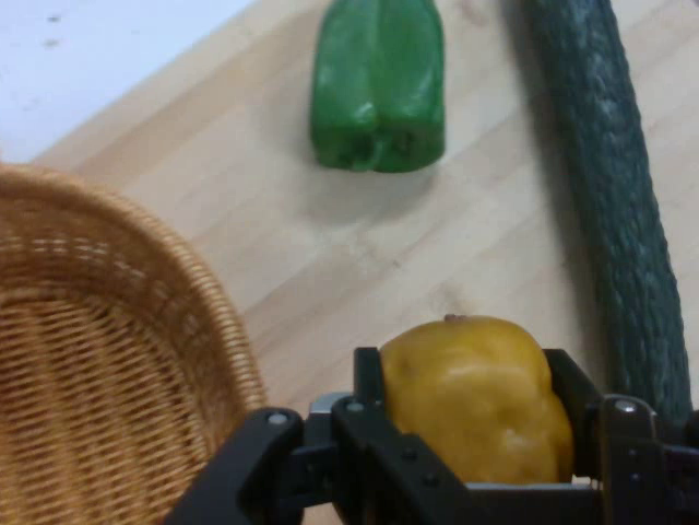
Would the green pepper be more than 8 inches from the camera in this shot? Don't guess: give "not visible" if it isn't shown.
Yes
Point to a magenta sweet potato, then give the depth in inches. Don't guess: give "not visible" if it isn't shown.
not visible
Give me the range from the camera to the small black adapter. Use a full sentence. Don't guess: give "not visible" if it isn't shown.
not visible
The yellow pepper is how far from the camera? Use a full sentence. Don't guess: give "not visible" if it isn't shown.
The depth of the yellow pepper is 5.7 inches.
